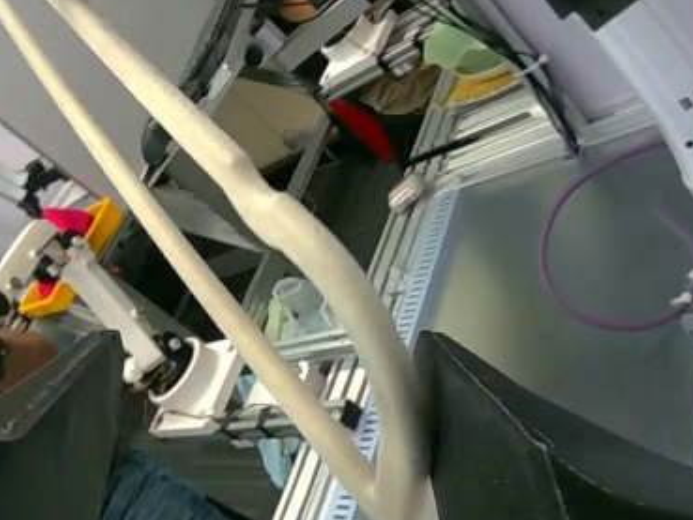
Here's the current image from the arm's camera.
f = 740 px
Operator: What distance separates point column 337, row 184 from the camera? Don't use digits.
Robot: Three hundred twenty-three centimetres.
Operator: closer one? point column 111, row 89 / point column 147, row 460
Robot: Point column 147, row 460.
Operator: Point column 549, row 370 is how far from the camera? Don't use digits.
Robot: Seventy-two centimetres.
Operator: Which is closer to where the photo was taken from, point column 194, row 519 or point column 220, row 408?
Robot: Point column 220, row 408.
Operator: What depth does the camera see point column 21, row 260 at? Don't use digits.
Robot: Eighty-six centimetres.
